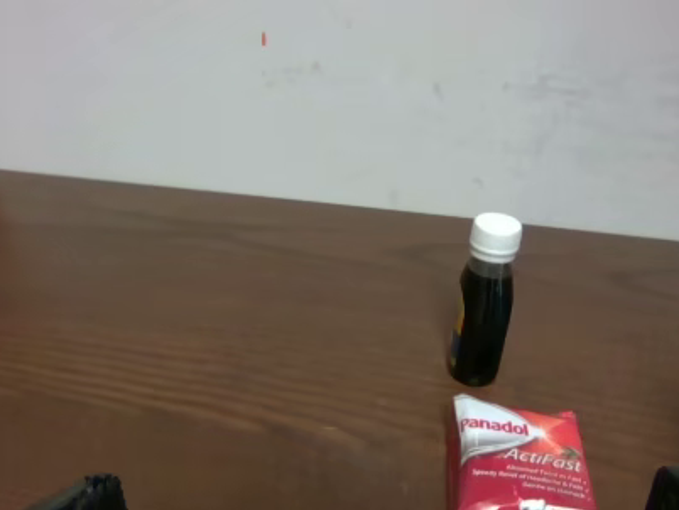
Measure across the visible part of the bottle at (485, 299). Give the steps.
Physical size: about 3.1 cm
Edges: (461, 296), (511, 303)
Apparent size = sqrt((511 - 461)^2 + (303 - 296)^2) = 50 px
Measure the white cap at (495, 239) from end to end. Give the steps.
Physical size: about 2.9 cm
Edges: (495, 213), (495, 262)
Apparent size = 262 - 213 = 49 px
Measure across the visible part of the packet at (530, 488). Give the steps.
Physical size: about 6.8 cm
Edges: (450, 476), (594, 498)
Apparent size = sqrt((594 - 450)^2 + (498 - 476)^2) = 146 px
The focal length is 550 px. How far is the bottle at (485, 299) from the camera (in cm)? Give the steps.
Depth = focal length * physical size / apparent size = 550 * 3.1 / 50 = 34.1 cm
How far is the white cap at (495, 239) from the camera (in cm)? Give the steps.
Depth = focal length * physical size / apparent size = 550 * 2.9 / 49 = 32.6 cm
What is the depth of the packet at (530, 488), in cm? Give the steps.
Depth = focal length * physical size / apparent size = 550 * 6.8 / 146 = 25.6 cm
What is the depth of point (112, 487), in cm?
9.1
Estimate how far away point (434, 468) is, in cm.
31.1
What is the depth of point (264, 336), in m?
0.41
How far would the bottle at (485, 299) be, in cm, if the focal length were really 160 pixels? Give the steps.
Depth = focal length * physical size / apparent size = 160 * 3.1 / 50 = 9.9 cm
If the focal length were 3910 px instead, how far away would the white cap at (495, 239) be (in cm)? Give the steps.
Depth = focal length * physical size / apparent size = 3910 * 2.9 / 49 = 231.4 cm
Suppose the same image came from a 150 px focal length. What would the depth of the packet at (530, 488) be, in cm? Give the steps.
Depth = focal length * physical size / apparent size = 150 * 6.8 / 146 = 7.0 cm
